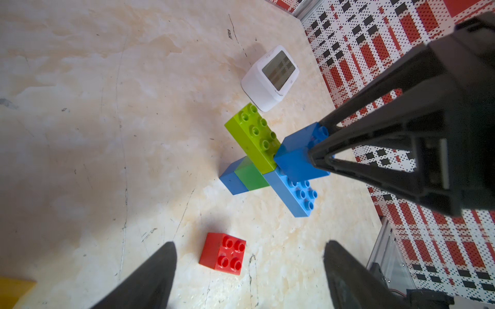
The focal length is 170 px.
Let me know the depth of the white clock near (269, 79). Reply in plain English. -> In this image, the depth of the white clock near (269, 79) is roughly 30.0 cm.
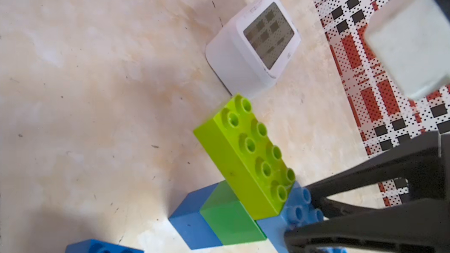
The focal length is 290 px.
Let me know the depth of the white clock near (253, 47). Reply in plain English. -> In this image, the depth of the white clock near (253, 47) is roughly 29.0 cm.
